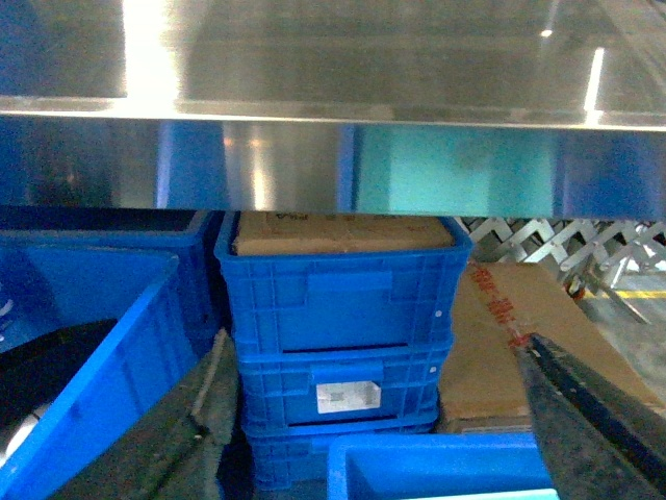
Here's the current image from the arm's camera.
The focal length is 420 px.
gap fingertips the blue crate at (295, 302) ... 17 inches
